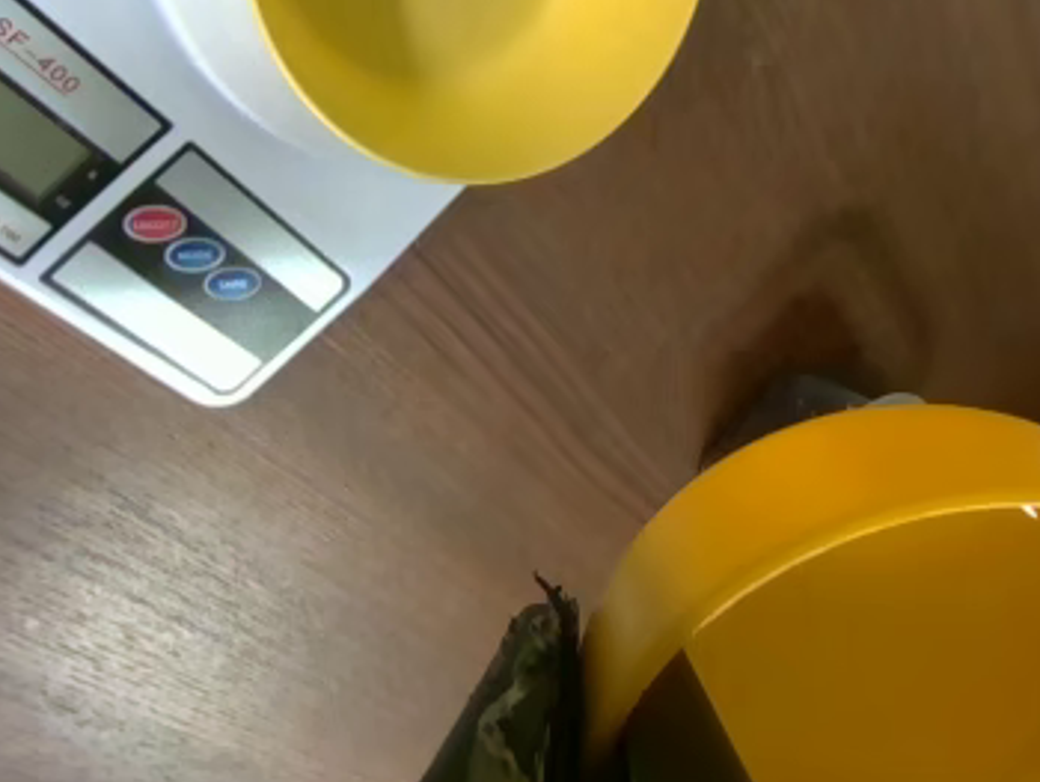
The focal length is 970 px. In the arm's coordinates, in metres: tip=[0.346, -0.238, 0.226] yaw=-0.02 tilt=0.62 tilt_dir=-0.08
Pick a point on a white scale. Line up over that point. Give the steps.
White scale: at (10, 66)
Spot straight below the gripper: (128, 120)
Error right in the picture ≈ -0.023 m
Error up in the picture ≈ 0.018 m
Picture right, in the arm's axes = (cos(yaw), sin(yaw)) = (cos(-0.02), sin(-0.02)) = (1.000, -0.020)
Picture up, in the arm's axes = (-sin(yaw), cos(yaw)) = (0.020, 1.000)
Move = error right × picture right + error up × picture up = -0.023 × (1.000, -0.020) + 0.018 × (0.020, 1.000) = (-0.023, 0.018) m
Goal = tip + move = (0.346, -0.238) + (-0.023, 0.018) = (0.323, -0.220) m
Distance to move = √((-0.023)² + 0.018²) = 0.029 m
Lined up to begin with (within 0.02 m)? 0.029 ≥ 0.02, so no
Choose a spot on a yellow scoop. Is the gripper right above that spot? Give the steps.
Yellow scoop: at (1014, 667)
Spot straight below the gripper: (128, 120)
Error right in the picture ≈ 0.049 m
Error up in the picture ≈ -0.017 m
Picture right, in the arm's axes = (cos(yaw), sin(yaw)) = (cos(-0.02), sin(-0.02)) = (1.000, -0.020)
Picture up, in the arm's axes = (-sin(yaw), cos(yaw)) = (0.020, 1.000)
Move = error right × picture right + error up × picture up = 0.049 × (1.000, -0.020) + (-0.017) × (0.020, 1.000) = (0.049, -0.018) m
Goal = tip + move = (0.346, -0.238) + (0.049, -0.018) = (0.395, -0.256) m
Distance to move = √(0.049² + (-0.018)²) = 0.052 m
Lined up (within 0.02 m)? 0.052 ≥ 0.02, so no
